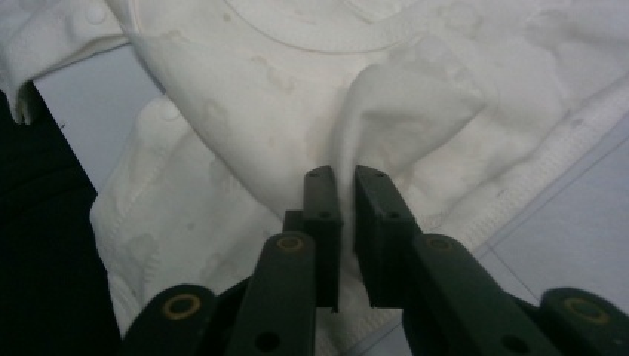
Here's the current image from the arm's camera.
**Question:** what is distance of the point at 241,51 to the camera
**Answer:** 104 millimeters

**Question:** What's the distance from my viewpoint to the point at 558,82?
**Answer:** 118 millimeters

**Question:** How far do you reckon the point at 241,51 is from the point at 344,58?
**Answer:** 34 millimeters

